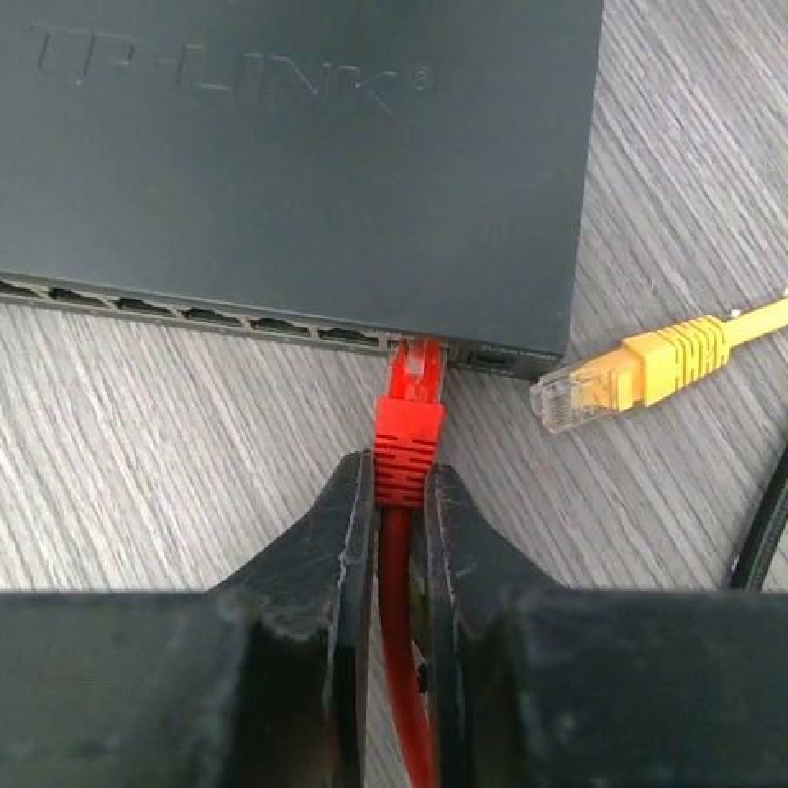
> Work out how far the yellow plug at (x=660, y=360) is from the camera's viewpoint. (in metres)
Somewhere near 0.149 m.
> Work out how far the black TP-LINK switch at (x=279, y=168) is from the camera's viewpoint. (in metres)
Somewhere near 0.141 m.
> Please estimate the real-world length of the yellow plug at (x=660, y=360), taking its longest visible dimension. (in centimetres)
It's about 4.4 cm long.
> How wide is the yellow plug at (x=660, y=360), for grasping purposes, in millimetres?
The yellow plug at (x=660, y=360): about 13 mm.
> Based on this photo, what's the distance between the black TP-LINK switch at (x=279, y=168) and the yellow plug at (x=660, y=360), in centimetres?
~8.7 cm
